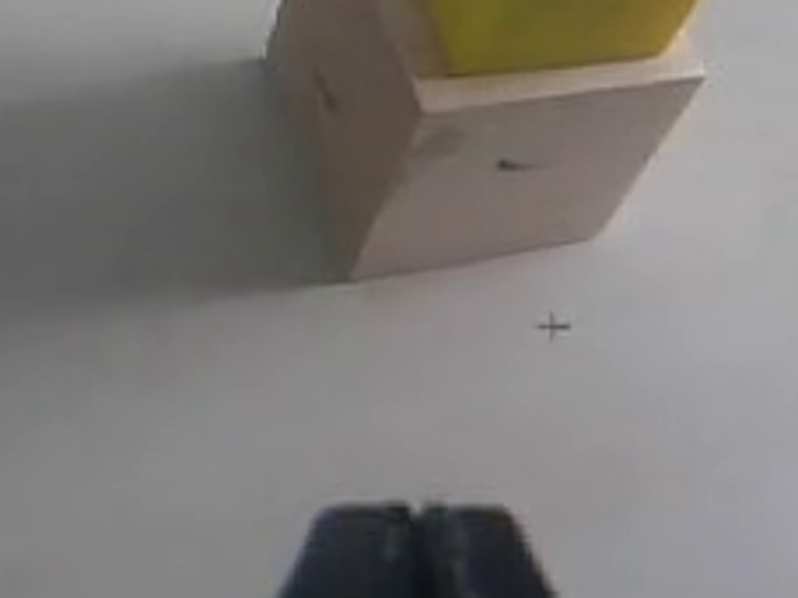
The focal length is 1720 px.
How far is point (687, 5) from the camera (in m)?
0.412
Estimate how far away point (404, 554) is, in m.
0.106
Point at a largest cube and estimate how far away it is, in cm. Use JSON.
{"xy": [446, 169], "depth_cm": 42.7}
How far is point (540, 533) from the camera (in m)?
0.434
